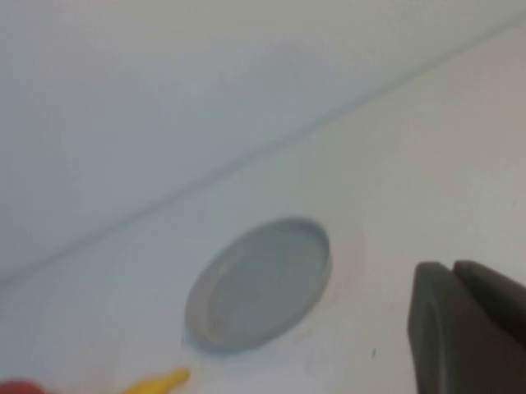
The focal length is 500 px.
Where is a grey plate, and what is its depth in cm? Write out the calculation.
Position in the image: (267, 279)
Edge pixels: (190, 332), (328, 240)
Size in the image = √((328 − 190)² + (332 − 240)²) = 166 px
Physical size ≈ 18.8 cm
Depth = focal length × physical size / size in the image = 500 × 18.8 / 166 = 56.6 cm
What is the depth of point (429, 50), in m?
0.770
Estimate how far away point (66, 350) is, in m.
0.705
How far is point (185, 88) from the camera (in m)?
0.780
